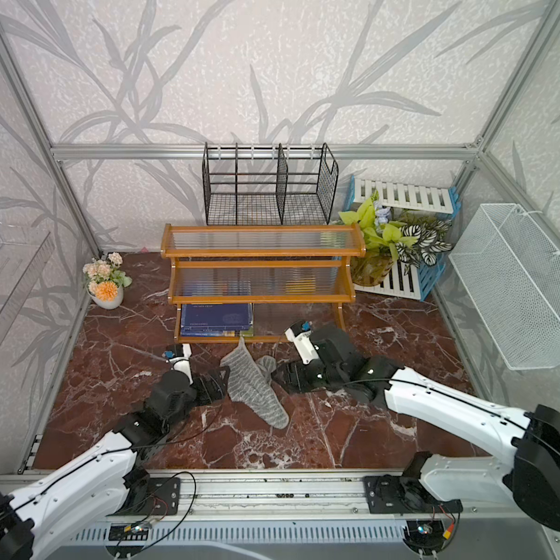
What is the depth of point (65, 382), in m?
0.922
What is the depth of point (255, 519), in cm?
72.8
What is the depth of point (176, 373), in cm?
66.4
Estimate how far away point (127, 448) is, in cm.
57.4
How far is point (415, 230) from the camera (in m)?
0.894
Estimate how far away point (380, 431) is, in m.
0.847
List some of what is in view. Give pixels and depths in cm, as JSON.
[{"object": "flower pot with orange flowers", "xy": [106, 282], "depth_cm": 99.3}, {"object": "black wire mesh organizer", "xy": [244, 185], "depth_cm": 107.0}, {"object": "white wire mesh basket", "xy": [545, 303], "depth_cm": 63.1}, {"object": "green potted plant", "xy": [388, 240], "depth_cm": 92.4}, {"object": "blue book", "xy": [236, 320], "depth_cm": 99.5}, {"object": "white and blue slatted crate", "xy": [442, 204], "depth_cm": 97.5}]
